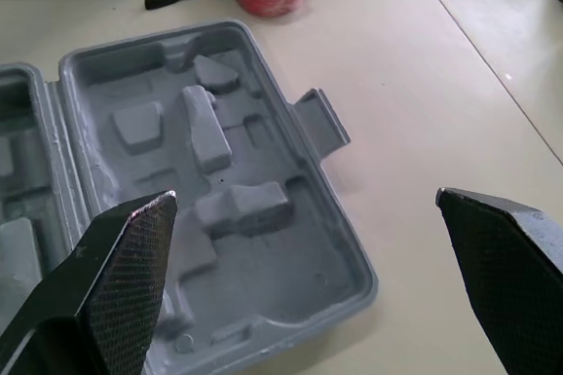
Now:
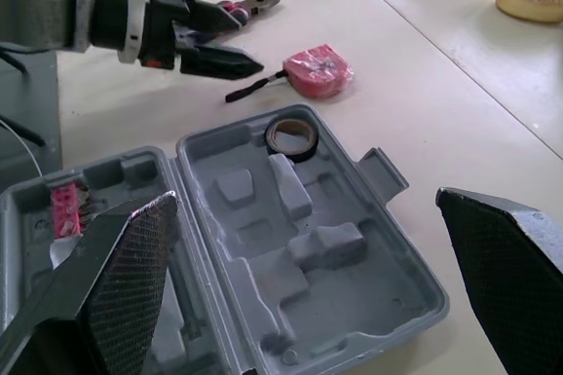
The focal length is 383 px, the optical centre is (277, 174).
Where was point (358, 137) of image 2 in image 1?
[303, 72]
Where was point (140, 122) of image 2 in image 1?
[21, 25]
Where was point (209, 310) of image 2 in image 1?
hidden
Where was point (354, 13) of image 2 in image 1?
out of view
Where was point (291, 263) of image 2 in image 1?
[198, 229]
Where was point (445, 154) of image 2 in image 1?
[402, 102]
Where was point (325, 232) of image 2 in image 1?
[242, 193]
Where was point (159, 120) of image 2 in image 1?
[47, 25]
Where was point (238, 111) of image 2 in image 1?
[155, 23]
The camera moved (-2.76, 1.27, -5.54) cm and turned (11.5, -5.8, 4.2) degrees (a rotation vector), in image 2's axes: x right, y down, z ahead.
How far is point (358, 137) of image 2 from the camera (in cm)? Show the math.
Same point in image 1: (303, 72)
Lens distortion: small
With the camera's turn undone = (303, 72) rotated by (-11.5, 5.8, -4.2) degrees = (336, 148)
Shift in x = 336 − 358 = -22 px
Pixels from centre = 336 − 277 = 59 px
Depth = (focal length × move right − pixels from centre × move ahead) ÷ shift = (383 × (-2.76) − 59 × (-5.54)) ÷ (-22) = (-1057.08 − (-326.86)) ÷ (-22) = -730.22 ÷ (-22) = 33.2 cm
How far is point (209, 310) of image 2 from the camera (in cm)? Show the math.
Same point in image 1: hidden, so can't triangulate
Depth by eye ≈ 21.7 cm
